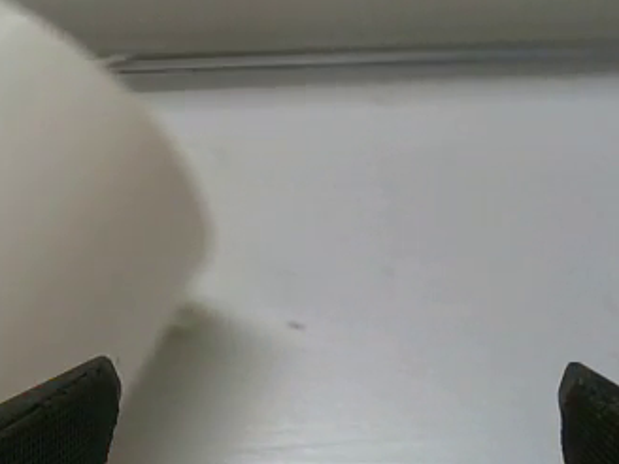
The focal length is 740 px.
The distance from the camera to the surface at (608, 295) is 50 centimetres.
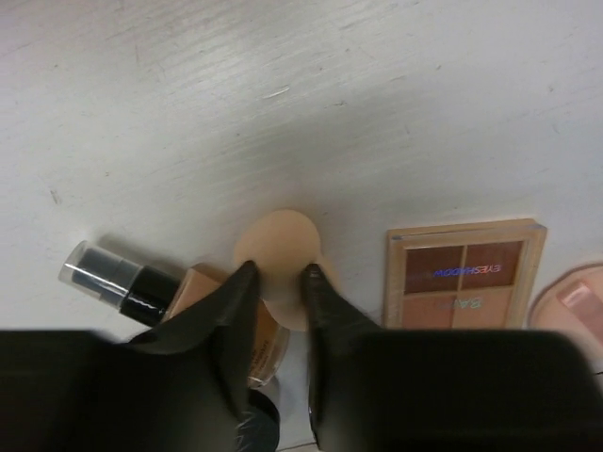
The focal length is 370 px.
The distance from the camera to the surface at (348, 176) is 15 centimetres.
